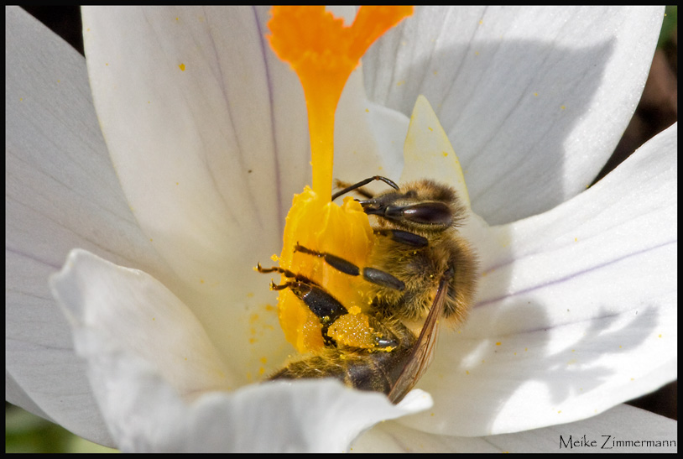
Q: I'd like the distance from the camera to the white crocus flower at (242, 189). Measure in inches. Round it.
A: 2 in
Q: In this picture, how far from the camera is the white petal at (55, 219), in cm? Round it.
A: 5 cm
